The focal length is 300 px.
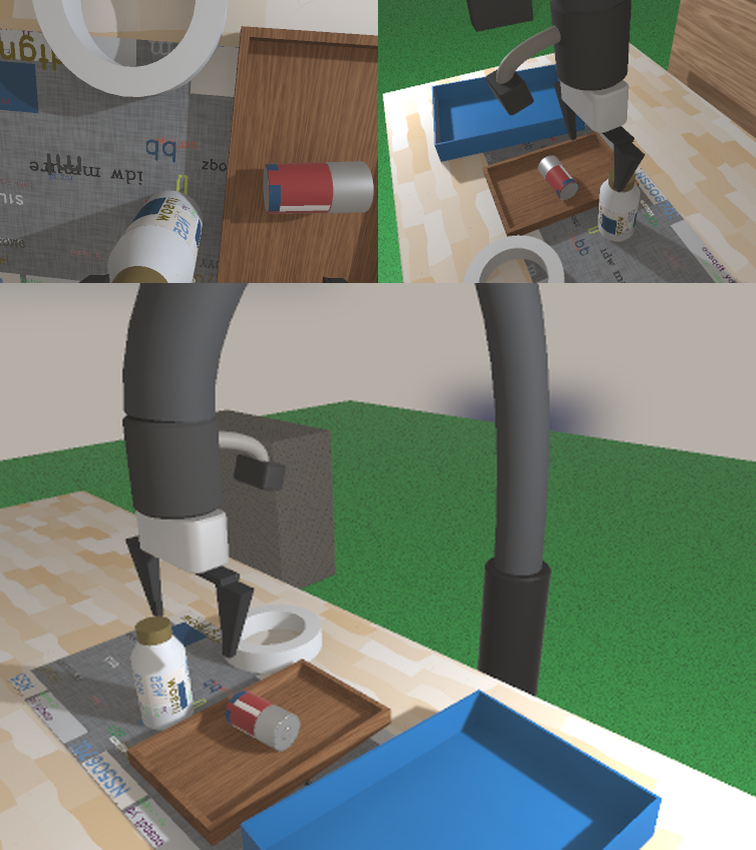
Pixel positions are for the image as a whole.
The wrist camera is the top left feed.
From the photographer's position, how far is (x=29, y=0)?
211mm

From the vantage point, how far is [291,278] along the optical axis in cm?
21.7

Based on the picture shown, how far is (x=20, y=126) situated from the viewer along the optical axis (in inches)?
8.91

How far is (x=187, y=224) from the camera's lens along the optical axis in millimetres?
179

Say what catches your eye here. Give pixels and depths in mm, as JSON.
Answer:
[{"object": "bottle", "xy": [152, 264], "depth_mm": 141}, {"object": "tray", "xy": [327, 121], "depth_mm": 195}, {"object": "battery", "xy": [318, 187], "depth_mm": 171}]

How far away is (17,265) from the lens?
249 millimetres

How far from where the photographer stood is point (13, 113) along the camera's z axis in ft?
0.74

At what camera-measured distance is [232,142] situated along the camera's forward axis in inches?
7.59
